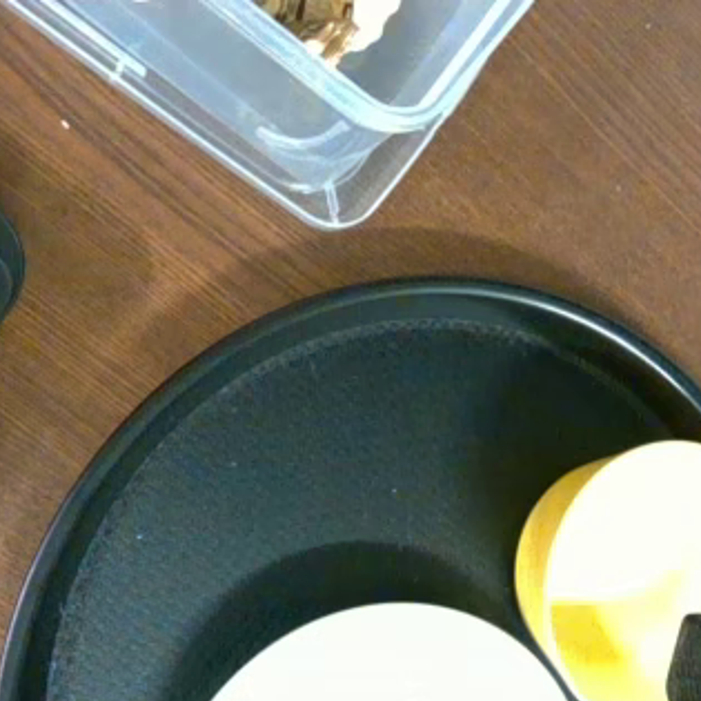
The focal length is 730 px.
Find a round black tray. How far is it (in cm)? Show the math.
Position in the image: (321, 477)
Edge pixels: (6, 643), (673, 367)
Span in the image = √((673 − 6)² + (643 − 367)²) = 722 px
True span ≈ 30.2 cm
Distance from the camera = focal length × true span / span in the image = 730 × 30.2 / 722 = 30.5 cm
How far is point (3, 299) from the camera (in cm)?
27.5
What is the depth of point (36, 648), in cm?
26.8
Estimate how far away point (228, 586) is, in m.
0.29
